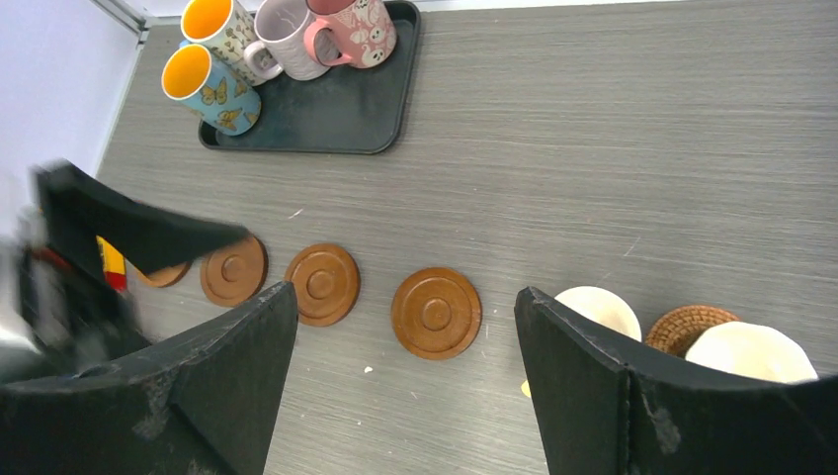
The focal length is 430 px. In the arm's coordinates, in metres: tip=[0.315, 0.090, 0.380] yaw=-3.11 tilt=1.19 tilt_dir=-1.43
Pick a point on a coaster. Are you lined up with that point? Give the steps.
Coaster: at (435, 312)
Spot straight below the gripper: (501, 351)
Error right in the image ~ -0.074 m
Error up in the image ~ 0.046 m
Image right, in the arm's axes = (cos(yaw), sin(yaw)) = (cos(-3.11), sin(-3.11)) = (-1.000, -0.032)
Image up, in the arm's axes = (-sin(yaw), cos(yaw)) = (0.032, -1.000)
Move = error right * image right + error up * image up = -0.074 * (-1.000, -0.032) + 0.046 * (0.032, -1.000) = (0.075, -0.044) m
Goal = tip + move = (0.315, 0.090) + (0.075, -0.044) = (0.390, 0.046) m
Distance to move = sqrt(0.075**2 + (-0.044)**2) = 0.087 m
Lined up (within 0.02 m)? 0.087 >= 0.02, so no
